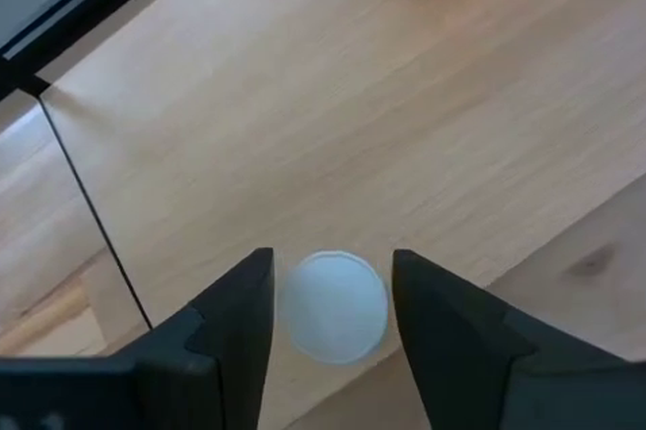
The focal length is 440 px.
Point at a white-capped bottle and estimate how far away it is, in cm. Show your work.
Pixel: (333, 304)
Edges: (332, 250), (332, 364)
Span in pixels = 364 − 250 = 114 px
Physical span ≈ 2.6 cm
Depth = focal length × physical span / span in pixels = 440 × 2.6 / 114 = 10.0 cm
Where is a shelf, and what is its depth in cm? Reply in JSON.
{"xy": [507, 146], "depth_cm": 15.9}
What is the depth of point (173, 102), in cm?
20.0
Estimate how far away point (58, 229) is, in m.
0.255
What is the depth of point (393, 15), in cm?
18.2
